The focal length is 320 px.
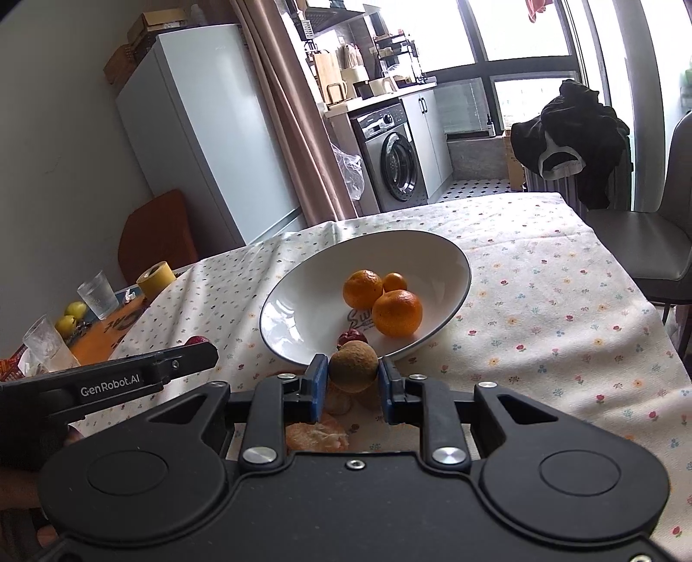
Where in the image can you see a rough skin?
(353, 365)

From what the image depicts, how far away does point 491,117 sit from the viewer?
225.6 centimetres

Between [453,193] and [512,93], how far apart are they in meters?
1.04

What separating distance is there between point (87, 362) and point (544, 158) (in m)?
1.39

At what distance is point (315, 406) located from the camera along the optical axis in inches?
3.65

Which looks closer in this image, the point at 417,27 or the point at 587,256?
the point at 587,256

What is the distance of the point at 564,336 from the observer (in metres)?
0.21

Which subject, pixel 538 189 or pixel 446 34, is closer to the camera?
pixel 538 189

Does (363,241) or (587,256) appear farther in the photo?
(363,241)

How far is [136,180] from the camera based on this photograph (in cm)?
114.4

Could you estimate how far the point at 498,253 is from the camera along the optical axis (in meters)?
0.33

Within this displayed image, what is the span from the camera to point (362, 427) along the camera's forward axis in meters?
0.22

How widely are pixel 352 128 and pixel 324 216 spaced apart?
0.55m

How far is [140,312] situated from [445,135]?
2.63m

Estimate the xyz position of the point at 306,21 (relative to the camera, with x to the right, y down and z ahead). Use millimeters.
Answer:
(-256, -1378, 1253)

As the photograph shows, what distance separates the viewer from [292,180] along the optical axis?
1.24 metres

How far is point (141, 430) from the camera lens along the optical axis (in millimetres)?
56

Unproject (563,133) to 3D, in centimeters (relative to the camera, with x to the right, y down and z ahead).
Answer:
(68.6, -49.8, 81.4)
